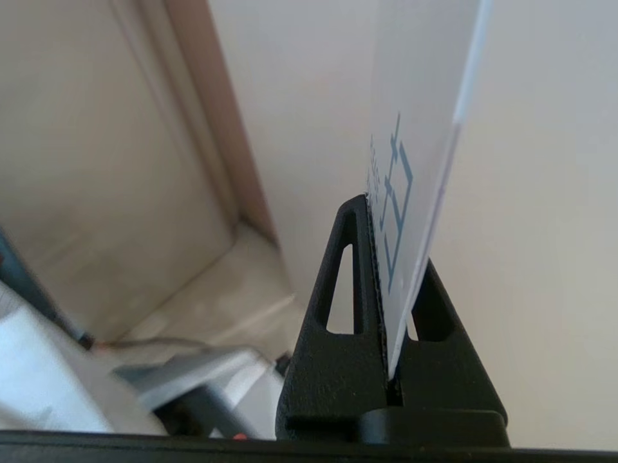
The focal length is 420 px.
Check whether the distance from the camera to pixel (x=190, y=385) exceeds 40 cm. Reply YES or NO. YES
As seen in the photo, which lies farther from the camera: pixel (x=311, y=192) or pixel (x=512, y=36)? I'd go with pixel (x=311, y=192).
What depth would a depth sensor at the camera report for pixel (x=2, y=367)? That's 20.7 cm.
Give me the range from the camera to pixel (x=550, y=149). It's roughly 32.7 cm from the lens.
